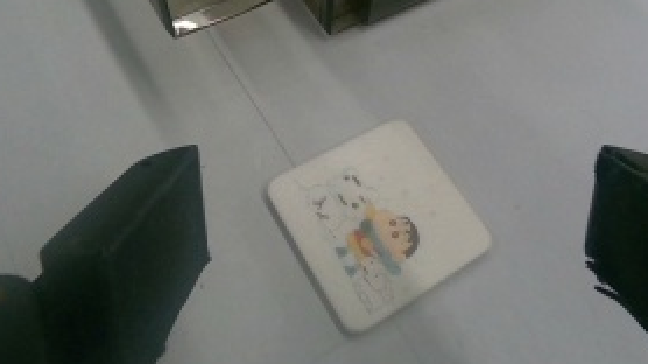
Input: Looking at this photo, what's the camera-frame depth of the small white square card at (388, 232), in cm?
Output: ~16.8 cm
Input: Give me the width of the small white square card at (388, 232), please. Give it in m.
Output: ~0.057 m
